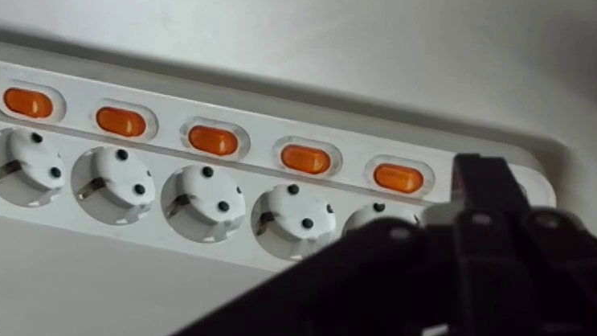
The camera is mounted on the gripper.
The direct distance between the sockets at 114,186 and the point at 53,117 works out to 4.5cm.
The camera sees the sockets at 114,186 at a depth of 30.6cm.
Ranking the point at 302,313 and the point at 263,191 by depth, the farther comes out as the point at 263,191.
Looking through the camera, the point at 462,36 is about 26.7cm away.
